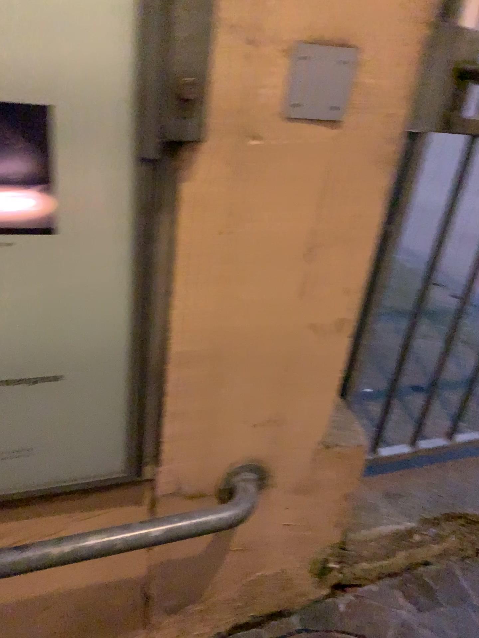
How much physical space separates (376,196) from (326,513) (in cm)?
72

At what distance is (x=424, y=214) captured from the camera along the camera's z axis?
2777 millimetres

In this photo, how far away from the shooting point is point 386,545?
4.41 feet

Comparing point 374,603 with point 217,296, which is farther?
point 374,603

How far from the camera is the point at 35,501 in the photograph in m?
0.88

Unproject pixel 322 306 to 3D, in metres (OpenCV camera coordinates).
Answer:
(0.14, -0.01, 0.87)

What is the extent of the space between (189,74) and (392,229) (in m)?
0.65

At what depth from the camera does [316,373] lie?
938 millimetres

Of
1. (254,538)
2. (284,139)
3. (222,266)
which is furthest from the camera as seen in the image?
(254,538)

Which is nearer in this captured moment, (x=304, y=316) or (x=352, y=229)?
(x=352, y=229)

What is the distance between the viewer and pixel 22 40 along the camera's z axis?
0.56m

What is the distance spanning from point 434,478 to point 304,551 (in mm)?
463

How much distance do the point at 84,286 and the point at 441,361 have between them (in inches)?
65.3

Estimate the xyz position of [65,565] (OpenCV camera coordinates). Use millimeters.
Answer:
(-317, 464, 970)

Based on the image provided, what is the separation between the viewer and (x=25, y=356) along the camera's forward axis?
29.0 inches

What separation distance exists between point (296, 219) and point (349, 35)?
247mm

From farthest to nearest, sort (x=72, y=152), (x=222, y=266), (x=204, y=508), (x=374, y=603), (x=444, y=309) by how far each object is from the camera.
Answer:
(x=444, y=309) → (x=374, y=603) → (x=204, y=508) → (x=222, y=266) → (x=72, y=152)

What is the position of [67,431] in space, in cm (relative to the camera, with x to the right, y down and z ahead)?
(-26, 18, 82)

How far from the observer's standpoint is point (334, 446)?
1084 millimetres

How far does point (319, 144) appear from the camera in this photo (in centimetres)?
73

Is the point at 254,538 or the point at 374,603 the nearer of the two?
the point at 254,538

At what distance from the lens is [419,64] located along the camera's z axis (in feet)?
2.47

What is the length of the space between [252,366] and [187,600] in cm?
60
